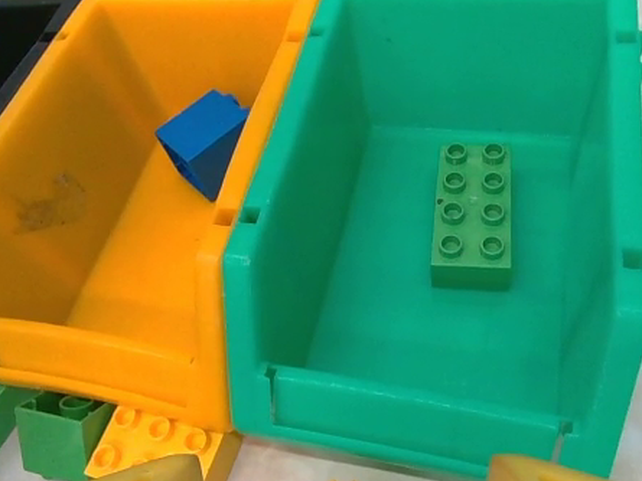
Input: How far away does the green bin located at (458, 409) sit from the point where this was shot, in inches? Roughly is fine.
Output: Close to 7 inches.
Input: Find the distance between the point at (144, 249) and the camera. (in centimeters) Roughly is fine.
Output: I'd say 28 centimeters.
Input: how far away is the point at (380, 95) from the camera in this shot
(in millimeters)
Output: The point at (380, 95) sits about 277 millimeters away.
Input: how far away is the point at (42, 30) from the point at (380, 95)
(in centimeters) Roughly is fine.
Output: roughly 18 centimeters
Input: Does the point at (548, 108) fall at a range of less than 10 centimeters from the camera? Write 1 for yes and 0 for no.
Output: 0
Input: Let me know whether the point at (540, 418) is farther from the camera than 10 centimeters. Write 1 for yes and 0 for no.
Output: 1
